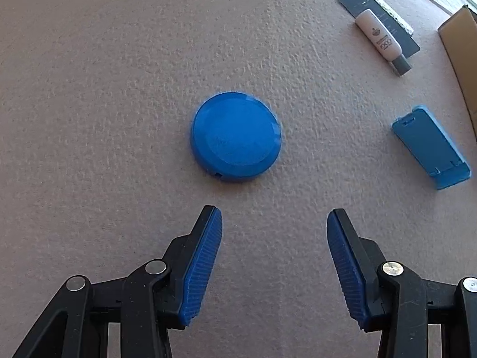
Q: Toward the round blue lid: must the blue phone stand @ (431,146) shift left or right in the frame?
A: left
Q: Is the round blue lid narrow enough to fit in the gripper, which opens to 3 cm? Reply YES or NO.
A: NO
